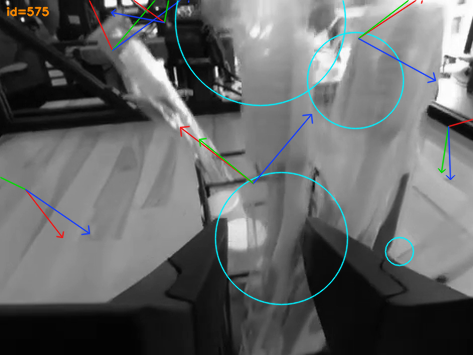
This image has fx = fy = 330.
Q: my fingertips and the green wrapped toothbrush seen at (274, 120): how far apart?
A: 4.0 cm
